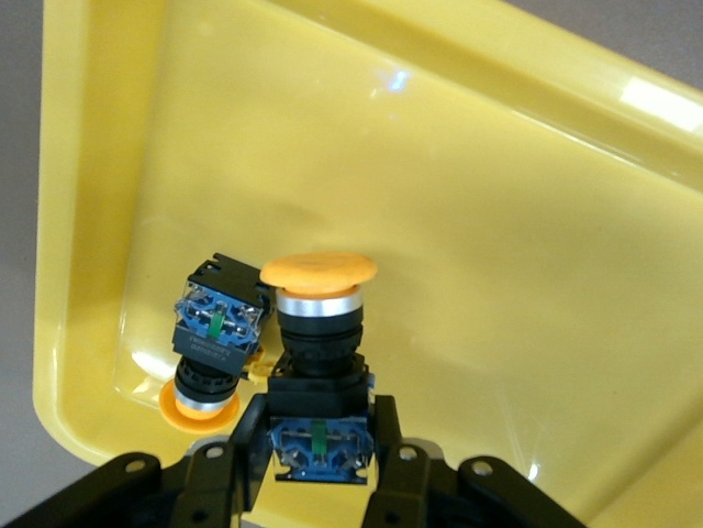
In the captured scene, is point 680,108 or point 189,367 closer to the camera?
point 680,108

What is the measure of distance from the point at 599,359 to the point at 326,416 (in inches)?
5.38

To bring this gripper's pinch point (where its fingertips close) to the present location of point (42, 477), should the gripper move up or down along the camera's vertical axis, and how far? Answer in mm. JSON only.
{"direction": "down", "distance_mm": 86}

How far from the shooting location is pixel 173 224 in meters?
0.19

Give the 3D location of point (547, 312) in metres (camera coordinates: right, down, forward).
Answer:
(0.088, 0.021, 0.192)

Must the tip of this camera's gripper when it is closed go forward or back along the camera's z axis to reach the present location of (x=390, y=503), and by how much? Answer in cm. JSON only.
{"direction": "back", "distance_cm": 7.3}

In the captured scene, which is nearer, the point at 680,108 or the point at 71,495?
the point at 71,495

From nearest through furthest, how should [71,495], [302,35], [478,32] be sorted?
[71,495] < [478,32] < [302,35]

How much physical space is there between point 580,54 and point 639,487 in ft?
0.73

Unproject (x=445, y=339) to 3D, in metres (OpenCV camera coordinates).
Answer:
(0.044, 0.035, 0.204)

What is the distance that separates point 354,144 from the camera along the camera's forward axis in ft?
0.56

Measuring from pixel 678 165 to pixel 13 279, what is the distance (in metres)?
0.31

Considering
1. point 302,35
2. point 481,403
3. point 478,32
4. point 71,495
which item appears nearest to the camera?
point 71,495

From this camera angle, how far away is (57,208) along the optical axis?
16.5 centimetres

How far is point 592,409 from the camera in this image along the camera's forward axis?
212mm

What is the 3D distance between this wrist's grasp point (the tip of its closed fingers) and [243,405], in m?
0.09

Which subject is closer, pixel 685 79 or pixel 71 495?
pixel 71 495

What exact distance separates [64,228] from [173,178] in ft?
0.15

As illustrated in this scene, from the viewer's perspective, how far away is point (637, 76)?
129 mm

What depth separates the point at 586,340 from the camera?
19.6 centimetres

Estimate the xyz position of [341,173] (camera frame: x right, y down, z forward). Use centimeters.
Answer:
(-0.5, -3.8, 17.5)

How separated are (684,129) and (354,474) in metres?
0.16

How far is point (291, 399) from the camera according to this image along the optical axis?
14.5 centimetres

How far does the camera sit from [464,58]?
138 mm

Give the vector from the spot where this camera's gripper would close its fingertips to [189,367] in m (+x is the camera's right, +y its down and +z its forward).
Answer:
(-0.064, -0.014, 0.027)

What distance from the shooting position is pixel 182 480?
11.2 cm

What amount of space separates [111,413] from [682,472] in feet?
0.99
